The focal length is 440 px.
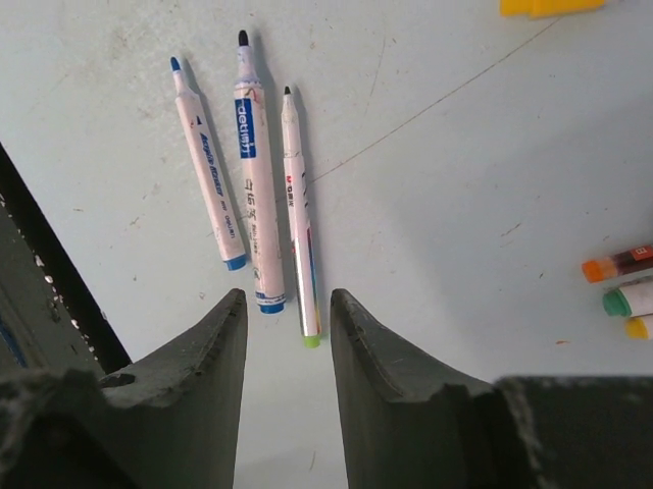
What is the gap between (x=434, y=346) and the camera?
22.8cm

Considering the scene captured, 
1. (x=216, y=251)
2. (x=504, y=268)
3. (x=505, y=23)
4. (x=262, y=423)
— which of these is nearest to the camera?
(x=505, y=23)

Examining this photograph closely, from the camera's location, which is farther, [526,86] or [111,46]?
[111,46]

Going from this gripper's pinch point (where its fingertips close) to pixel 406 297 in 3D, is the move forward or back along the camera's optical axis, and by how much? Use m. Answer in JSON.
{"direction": "forward", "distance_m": 0.076}

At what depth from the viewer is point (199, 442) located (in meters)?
0.075

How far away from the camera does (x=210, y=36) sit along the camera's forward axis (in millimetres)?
213

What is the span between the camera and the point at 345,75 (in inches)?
8.08

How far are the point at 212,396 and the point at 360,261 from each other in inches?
5.72

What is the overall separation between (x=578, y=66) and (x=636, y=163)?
4.7 centimetres

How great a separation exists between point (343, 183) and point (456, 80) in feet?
0.221

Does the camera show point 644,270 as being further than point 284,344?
No

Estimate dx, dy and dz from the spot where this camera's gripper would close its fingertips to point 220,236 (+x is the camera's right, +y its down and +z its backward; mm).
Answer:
(-41, -22, -76)

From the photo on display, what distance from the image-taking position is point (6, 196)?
261 millimetres

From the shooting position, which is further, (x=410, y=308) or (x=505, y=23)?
(x=410, y=308)

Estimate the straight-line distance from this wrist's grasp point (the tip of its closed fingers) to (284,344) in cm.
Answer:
10.5

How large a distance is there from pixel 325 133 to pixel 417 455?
177 millimetres

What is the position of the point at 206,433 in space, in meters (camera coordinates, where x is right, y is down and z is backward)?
(-0.023, 0.036, -0.081)

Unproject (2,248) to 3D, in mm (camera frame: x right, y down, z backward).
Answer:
(-212, 2, -268)

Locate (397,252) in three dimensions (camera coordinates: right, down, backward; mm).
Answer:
(34, 4, -220)

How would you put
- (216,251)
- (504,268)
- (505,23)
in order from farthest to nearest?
(216,251) → (504,268) → (505,23)

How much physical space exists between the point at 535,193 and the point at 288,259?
0.396ft

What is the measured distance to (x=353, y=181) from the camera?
21.6cm

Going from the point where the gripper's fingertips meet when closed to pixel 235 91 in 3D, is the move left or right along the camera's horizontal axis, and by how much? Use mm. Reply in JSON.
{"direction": "left", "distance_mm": 29}

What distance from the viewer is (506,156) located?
0.201 metres

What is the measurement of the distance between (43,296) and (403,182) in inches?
9.35

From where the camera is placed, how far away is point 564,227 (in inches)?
7.99

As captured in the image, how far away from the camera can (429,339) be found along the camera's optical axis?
228mm
